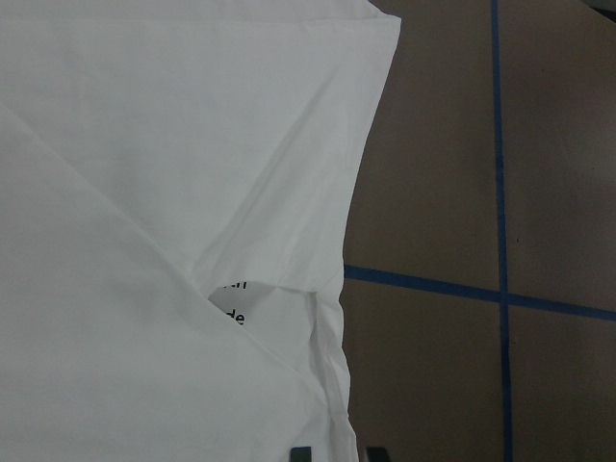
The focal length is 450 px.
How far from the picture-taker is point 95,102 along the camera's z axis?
26.7 centimetres

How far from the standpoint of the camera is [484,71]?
0.449 metres

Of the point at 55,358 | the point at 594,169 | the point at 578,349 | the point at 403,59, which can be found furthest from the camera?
the point at 594,169

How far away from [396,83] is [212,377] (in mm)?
282

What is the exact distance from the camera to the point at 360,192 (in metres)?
0.346

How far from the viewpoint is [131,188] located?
266 millimetres

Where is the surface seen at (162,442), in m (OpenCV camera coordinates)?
(-0.080, 0.114, 0.245)

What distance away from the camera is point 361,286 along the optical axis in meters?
0.328

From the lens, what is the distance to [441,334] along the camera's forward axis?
1.161 ft

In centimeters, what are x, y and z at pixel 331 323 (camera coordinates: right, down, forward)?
(1.5, 6.0, 29.9)

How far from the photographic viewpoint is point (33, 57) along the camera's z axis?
0.841ft

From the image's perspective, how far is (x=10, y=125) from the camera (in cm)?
24.3

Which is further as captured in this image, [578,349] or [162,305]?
[578,349]

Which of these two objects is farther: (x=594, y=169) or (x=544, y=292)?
(x=594, y=169)

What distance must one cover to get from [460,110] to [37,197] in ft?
1.159

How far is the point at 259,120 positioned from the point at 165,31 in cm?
8.4

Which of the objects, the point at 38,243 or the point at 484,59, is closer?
the point at 38,243

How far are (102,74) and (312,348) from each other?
0.217m

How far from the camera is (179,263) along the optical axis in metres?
0.267

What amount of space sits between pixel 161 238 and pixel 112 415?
99mm

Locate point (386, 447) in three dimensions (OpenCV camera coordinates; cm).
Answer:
(5.4, 14.8, 31.1)

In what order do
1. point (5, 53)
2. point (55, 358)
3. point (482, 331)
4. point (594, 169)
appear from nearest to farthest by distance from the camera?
point (55, 358), point (5, 53), point (482, 331), point (594, 169)

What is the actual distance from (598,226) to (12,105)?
53.9 cm
